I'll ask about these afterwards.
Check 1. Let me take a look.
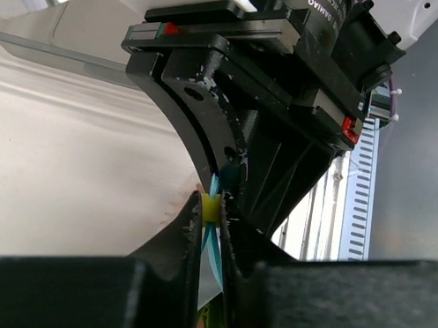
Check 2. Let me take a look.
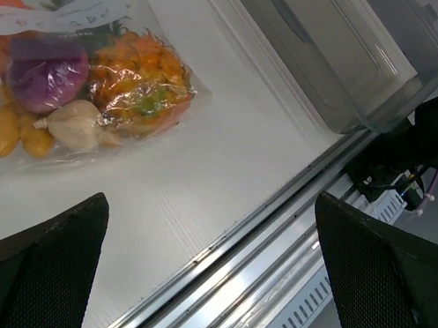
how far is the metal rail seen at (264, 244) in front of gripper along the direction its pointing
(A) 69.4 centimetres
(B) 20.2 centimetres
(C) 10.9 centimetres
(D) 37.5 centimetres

C

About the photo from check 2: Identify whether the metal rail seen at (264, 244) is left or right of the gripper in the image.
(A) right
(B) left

A

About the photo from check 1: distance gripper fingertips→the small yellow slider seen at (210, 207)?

0.9 centimetres.

